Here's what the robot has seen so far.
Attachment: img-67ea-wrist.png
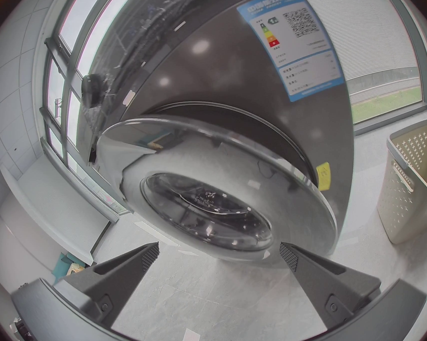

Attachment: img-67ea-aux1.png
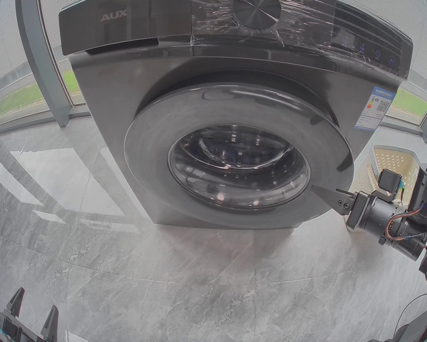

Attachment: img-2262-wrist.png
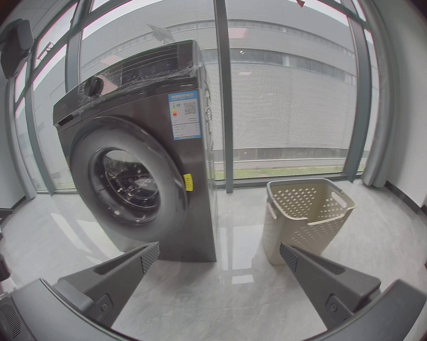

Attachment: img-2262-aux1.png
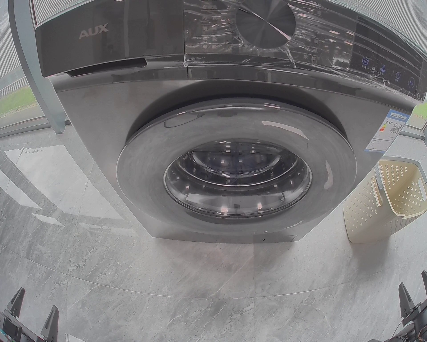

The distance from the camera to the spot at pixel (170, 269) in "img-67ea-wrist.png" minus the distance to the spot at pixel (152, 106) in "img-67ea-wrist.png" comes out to 59.3 centimetres.
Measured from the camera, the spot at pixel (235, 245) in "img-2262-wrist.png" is 64.7 centimetres away.
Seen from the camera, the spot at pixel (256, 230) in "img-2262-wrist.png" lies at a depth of 72.7 centimetres.
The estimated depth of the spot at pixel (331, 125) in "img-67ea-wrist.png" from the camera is 11.2 centimetres.
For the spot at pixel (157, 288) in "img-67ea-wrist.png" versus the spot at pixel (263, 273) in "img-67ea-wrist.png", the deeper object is the spot at pixel (157, 288) in "img-67ea-wrist.png".
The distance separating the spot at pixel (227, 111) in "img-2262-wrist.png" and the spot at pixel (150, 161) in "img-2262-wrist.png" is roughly 68.6 centimetres.
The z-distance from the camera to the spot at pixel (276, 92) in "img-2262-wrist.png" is 89.7 centimetres.
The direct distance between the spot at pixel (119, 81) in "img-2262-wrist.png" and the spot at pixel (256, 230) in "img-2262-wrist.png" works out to 91.4 centimetres.
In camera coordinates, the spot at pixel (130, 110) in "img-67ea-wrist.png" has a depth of 16.8 centimetres.
